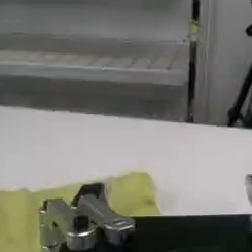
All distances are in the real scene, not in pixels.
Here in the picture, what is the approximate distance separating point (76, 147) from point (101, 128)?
0.057 metres

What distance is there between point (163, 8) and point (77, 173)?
97.1 cm

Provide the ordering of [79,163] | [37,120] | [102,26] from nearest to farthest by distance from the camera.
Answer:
[79,163] → [37,120] → [102,26]

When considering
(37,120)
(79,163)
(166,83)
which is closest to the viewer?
(79,163)

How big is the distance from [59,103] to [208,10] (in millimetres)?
685

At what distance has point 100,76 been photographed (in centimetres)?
95.6

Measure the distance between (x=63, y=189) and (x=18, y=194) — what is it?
3.9cm

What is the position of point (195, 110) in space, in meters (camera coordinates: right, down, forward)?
(0.278, -0.061, 1.323)

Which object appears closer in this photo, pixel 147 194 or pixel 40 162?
pixel 147 194

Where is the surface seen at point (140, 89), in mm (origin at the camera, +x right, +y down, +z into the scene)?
(59, -139, 1316)

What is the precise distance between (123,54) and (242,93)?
45.9 cm

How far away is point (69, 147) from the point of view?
41.8 cm

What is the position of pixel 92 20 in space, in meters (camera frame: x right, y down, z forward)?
(-0.123, -0.395, 1.287)

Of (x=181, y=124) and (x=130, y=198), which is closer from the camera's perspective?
(x=130, y=198)

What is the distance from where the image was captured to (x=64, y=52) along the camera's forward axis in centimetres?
114.9

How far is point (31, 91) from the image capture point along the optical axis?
143.5 cm

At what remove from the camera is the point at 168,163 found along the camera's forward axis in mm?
374

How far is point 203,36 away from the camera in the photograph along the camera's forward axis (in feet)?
3.948

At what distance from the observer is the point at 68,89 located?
4.564ft

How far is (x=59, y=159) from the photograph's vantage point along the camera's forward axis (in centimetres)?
39.4

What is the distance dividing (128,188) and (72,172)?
2.83 inches

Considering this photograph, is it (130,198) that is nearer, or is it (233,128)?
(130,198)

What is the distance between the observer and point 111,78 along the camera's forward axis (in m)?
0.947
